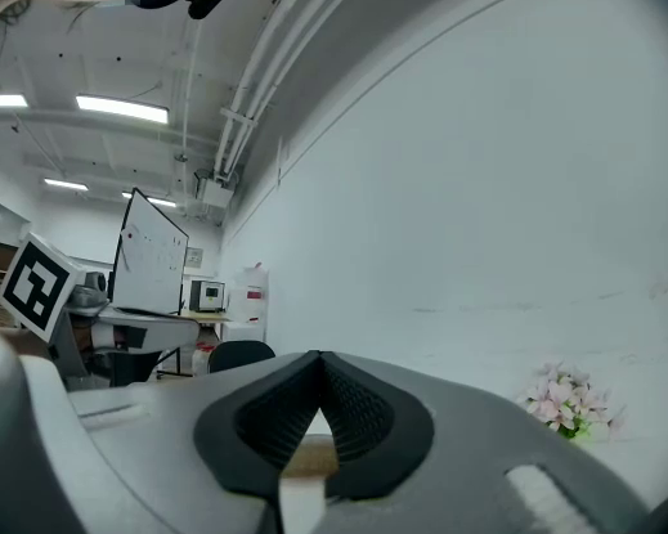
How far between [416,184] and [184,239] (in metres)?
2.286

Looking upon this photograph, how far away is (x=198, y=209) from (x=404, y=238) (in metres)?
5.052

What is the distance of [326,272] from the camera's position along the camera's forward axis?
3.000ft

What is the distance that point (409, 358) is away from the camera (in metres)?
0.538

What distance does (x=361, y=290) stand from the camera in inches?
28.74

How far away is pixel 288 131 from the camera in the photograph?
1.700 metres

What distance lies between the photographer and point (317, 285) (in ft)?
3.153

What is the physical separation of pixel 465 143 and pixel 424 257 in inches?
14.36

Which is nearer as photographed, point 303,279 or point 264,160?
point 303,279

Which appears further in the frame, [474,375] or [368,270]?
[368,270]

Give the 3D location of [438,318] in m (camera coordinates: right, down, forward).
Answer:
(0.284, 0.140, 0.494)

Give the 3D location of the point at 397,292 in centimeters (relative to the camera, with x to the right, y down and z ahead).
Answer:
(20.1, 8.2, 60.8)

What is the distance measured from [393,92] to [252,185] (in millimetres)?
2311

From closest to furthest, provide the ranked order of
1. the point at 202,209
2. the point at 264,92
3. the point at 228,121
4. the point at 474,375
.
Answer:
1. the point at 474,375
2. the point at 264,92
3. the point at 228,121
4. the point at 202,209

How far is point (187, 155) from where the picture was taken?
242.6cm

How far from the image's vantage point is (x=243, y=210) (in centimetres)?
272.4

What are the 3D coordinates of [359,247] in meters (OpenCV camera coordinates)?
(0.102, -0.076, 0.762)

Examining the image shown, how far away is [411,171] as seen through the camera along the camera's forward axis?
60.3 cm

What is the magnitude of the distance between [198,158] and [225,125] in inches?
65.26

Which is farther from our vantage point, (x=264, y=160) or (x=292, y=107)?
(x=264, y=160)

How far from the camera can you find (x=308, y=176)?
1.182 meters

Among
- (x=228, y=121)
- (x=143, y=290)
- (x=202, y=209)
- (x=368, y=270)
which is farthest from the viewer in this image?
(x=202, y=209)

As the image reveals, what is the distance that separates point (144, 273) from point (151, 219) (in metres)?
0.412
